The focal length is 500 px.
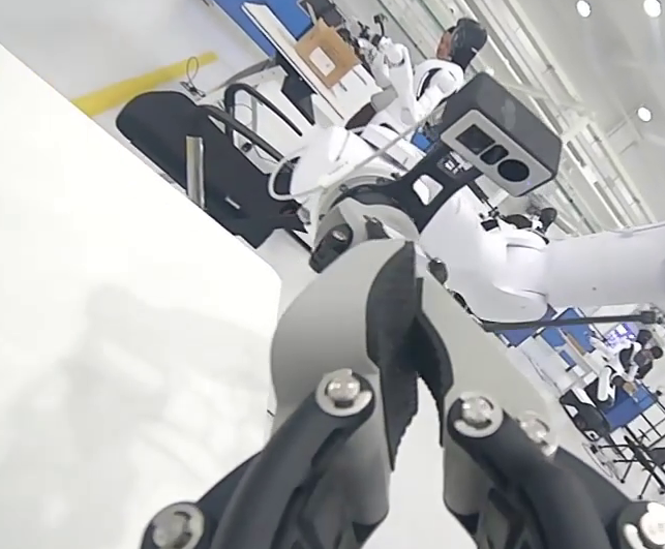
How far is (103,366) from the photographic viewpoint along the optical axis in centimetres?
41.1

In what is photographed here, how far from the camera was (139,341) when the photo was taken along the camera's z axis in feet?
1.509

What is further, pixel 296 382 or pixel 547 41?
pixel 547 41

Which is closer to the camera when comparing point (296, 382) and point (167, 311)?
point (296, 382)

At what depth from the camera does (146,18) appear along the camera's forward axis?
387.2cm

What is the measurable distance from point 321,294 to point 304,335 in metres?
0.010

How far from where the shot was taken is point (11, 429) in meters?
0.325

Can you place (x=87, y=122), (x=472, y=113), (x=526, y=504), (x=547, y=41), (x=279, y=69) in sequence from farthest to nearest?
(x=547, y=41) → (x=279, y=69) → (x=87, y=122) → (x=472, y=113) → (x=526, y=504)

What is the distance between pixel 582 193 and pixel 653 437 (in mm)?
2858

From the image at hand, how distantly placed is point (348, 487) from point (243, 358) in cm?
48.5

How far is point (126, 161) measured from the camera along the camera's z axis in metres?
0.686

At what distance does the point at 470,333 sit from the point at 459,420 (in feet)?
0.081

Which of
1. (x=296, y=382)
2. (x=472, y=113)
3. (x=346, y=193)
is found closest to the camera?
(x=296, y=382)

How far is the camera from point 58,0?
9.542 feet

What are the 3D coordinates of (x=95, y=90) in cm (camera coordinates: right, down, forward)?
(-112.4, -87.7, 251.6)

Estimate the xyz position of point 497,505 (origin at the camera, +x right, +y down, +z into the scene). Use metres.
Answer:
(0.028, 0.039, 0.080)

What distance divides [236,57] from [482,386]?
211.62 inches

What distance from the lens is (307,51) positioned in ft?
7.757

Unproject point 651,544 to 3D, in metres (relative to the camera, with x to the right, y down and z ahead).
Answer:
(0.045, 0.039, 0.064)

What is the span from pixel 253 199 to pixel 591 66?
17.307ft

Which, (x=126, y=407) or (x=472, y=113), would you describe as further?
(x=126, y=407)

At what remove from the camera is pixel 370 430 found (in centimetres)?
8.4

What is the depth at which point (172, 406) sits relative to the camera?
0.428 meters
